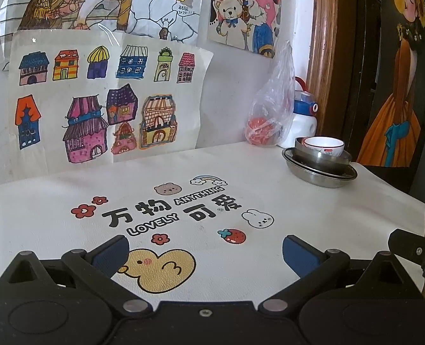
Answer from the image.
How far is the surface at (16, 177) from me, looking through this camera?
Estimated at 28.1 cm.
Need to know how much deeper the surface at (138, 119) is than the surface at (11, 138).
14.6 cm farther.
the camera and the surface at (7, 256) more than 30 cm apart?
Nope.
depth of the surface at (374, 279)
6.3 cm.
